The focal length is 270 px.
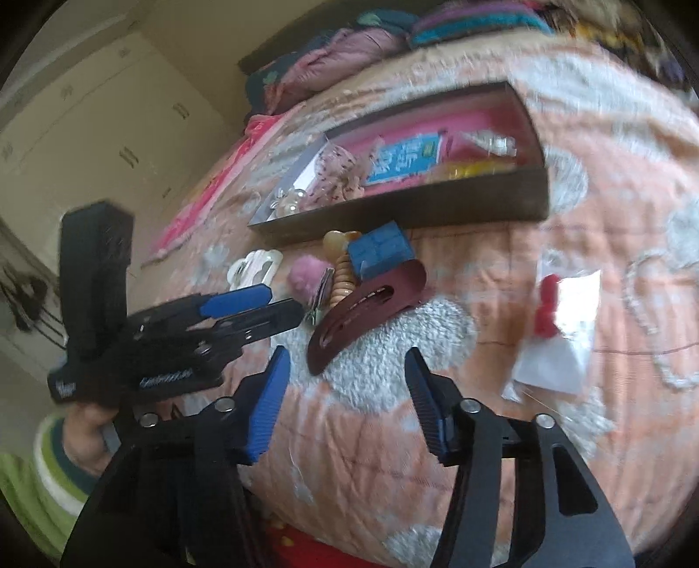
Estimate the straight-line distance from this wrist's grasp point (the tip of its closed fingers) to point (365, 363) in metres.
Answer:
0.043

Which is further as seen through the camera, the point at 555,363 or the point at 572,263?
the point at 572,263

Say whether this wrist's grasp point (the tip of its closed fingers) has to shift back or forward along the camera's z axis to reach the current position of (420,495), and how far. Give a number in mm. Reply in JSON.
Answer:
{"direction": "back", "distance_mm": 23}

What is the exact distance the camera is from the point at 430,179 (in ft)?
0.742

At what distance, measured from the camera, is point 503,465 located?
0.303ft

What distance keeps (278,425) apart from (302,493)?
2.25 inches

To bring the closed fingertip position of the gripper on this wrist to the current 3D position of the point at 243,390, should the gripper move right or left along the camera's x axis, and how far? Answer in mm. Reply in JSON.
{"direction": "left", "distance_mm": 38}

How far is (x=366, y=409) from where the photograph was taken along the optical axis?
15.0 centimetres

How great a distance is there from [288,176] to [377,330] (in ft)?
0.878

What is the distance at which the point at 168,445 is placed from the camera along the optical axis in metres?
0.055

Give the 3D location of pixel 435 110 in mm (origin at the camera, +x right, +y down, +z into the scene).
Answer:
(118, -237, 291)

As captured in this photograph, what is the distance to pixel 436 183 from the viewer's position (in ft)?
0.514

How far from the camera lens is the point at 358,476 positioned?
0.129 m

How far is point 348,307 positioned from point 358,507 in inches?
5.24

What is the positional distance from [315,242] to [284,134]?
2.081 feet

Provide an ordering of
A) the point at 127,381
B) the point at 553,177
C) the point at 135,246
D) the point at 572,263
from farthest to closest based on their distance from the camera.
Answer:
1. the point at 135,246
2. the point at 553,177
3. the point at 572,263
4. the point at 127,381

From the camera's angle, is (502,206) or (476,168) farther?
(476,168)

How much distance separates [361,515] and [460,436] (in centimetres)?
11.1

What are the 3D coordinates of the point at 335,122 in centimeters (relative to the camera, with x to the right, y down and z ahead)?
(-2.6, -35.4, 50.5)

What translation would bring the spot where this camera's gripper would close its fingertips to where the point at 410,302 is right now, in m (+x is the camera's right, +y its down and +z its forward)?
(0.036, -0.027, 0.029)

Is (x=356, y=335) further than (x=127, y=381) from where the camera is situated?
Yes

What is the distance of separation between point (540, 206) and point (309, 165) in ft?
1.064

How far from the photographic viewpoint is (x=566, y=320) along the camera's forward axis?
0.332ft

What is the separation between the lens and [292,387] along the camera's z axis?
0.190 metres

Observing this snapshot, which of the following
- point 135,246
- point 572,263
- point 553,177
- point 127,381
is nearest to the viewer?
point 127,381

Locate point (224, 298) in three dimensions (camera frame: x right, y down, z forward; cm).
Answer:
(-9.8, 0.9, 19.8)

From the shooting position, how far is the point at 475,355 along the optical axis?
133mm
